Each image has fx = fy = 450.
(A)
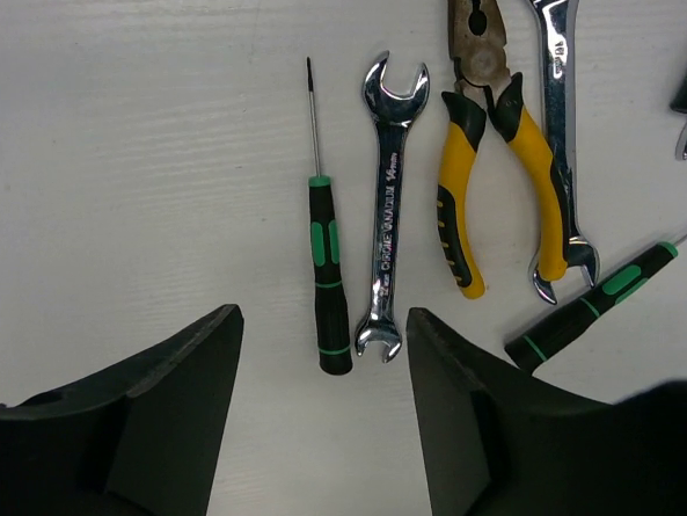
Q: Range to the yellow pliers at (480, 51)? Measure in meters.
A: 0.183 metres
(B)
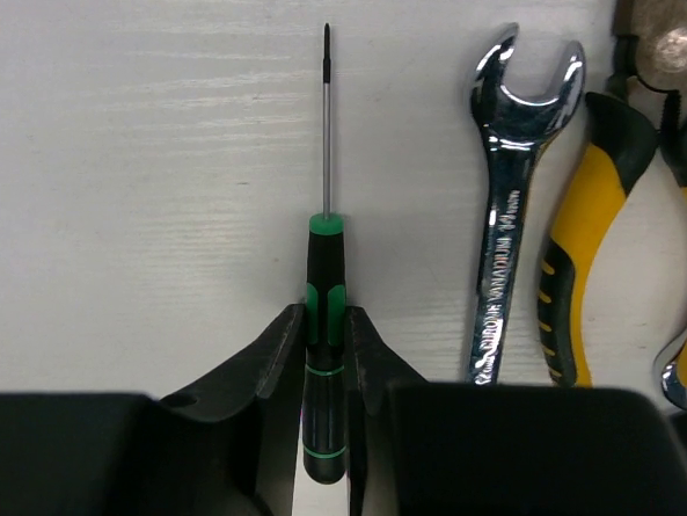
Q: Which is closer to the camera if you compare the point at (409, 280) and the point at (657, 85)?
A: the point at (657, 85)
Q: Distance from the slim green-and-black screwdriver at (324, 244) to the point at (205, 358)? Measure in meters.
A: 0.067 metres
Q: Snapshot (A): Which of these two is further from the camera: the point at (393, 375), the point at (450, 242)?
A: the point at (393, 375)
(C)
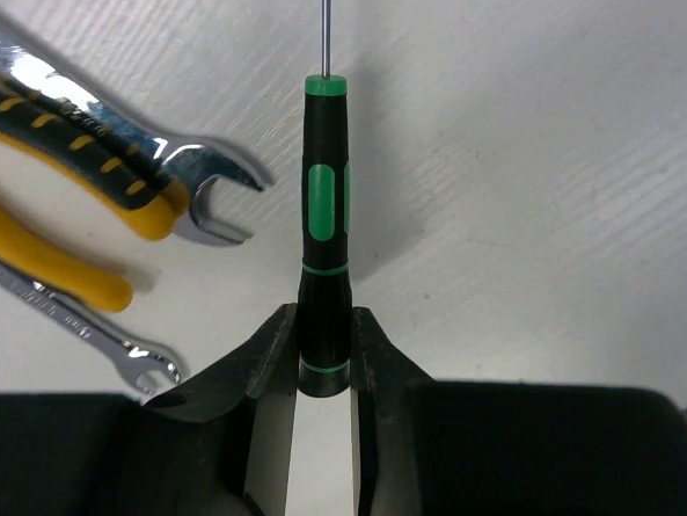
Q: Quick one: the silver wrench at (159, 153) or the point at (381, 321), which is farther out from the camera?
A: the point at (381, 321)
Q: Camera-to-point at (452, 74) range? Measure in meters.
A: 0.124 metres
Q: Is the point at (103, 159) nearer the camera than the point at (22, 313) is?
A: yes
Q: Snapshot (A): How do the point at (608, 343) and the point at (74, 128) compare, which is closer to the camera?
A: the point at (74, 128)
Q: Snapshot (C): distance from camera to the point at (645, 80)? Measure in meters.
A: 0.123 metres
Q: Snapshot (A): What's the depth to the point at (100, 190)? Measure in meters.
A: 0.200 metres
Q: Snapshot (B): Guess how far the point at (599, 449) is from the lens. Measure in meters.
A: 0.031 metres
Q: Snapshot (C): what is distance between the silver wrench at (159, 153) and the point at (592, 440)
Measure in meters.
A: 0.132 metres
